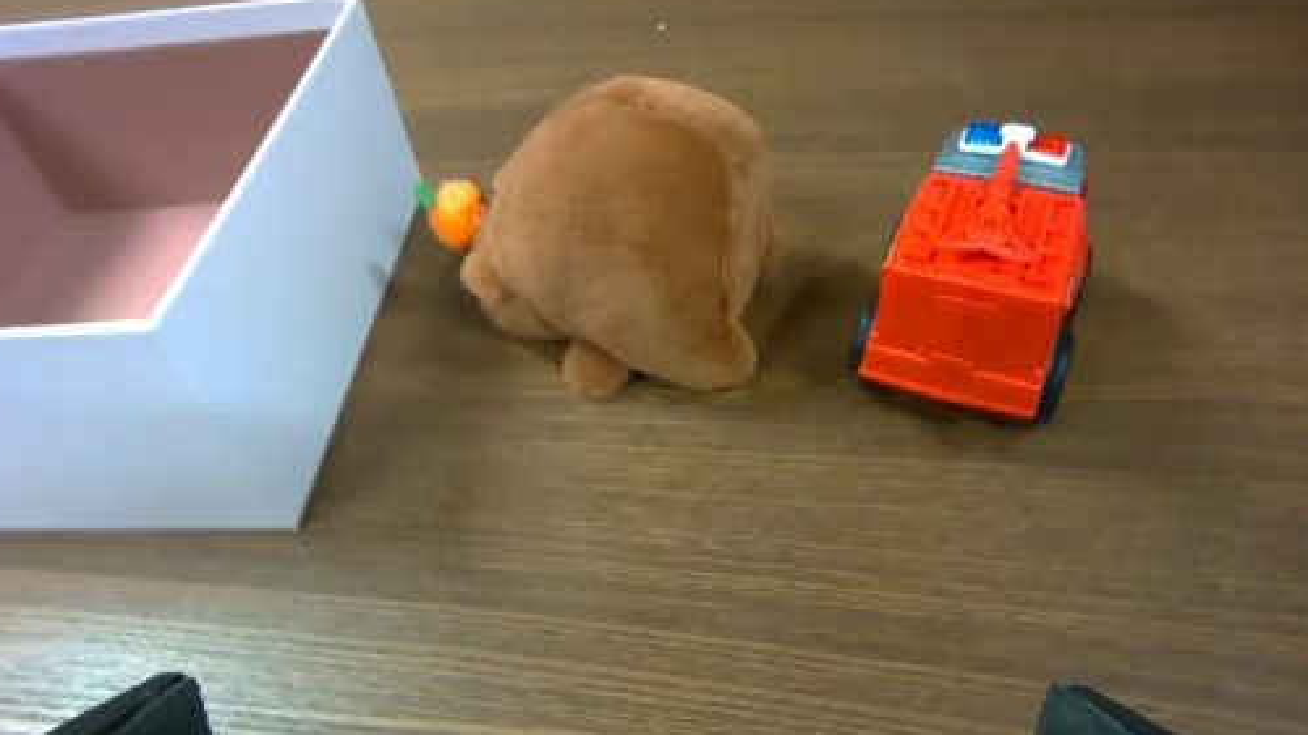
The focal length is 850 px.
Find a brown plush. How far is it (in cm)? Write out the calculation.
Location: (618, 260)
Edges: (593, 397), (655, 79)
Size in pixels = √((655 − 593)² + (397 − 79)²) = 324 px
True size ≈ 10.7 cm
Depth = focal length × true size / size in pixels = 850 × 10.7 / 324 = 28.1 cm
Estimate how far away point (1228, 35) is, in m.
0.407
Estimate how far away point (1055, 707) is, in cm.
9.2
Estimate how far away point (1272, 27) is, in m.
0.408
